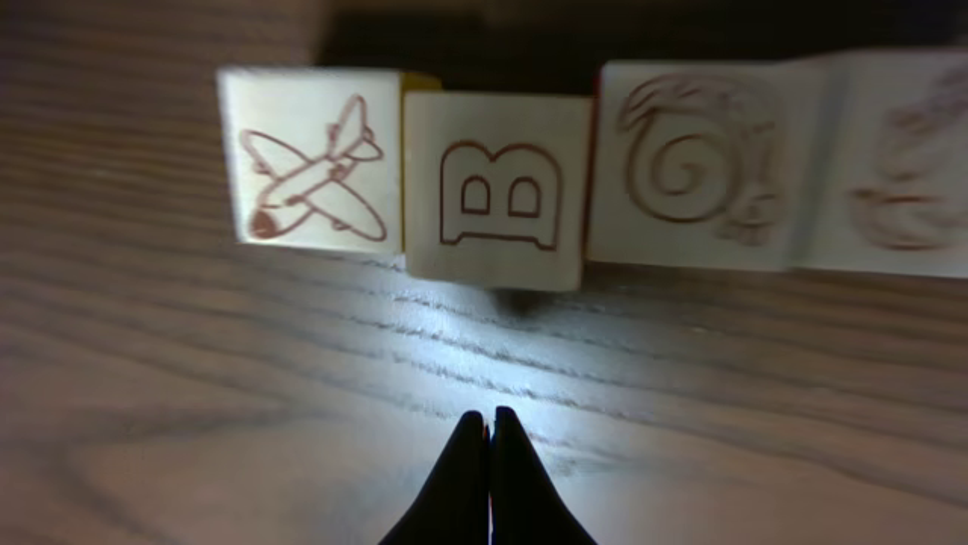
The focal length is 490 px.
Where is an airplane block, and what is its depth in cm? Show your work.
Position in the image: (310, 118)
Edges: (322, 247), (328, 70)
Size in the image = √((328 - 322)² + (247 - 70)²) = 177 px
True size ≈ 2.8 cm
Depth = focal length · true size / size in the image = 490 · 2.8 / 177 = 7.8 cm
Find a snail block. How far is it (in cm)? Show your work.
Position in the image: (707, 126)
Edges: (595, 154), (807, 167)
Size in the image = √((807 - 595)² + (167 - 154)²) = 212 px
True size ≈ 2.9 cm
Depth = focal length · true size / size in the image = 490 · 2.9 / 212 = 6.7 cm
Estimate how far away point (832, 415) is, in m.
0.110
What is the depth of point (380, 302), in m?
0.119
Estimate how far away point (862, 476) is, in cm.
11.3
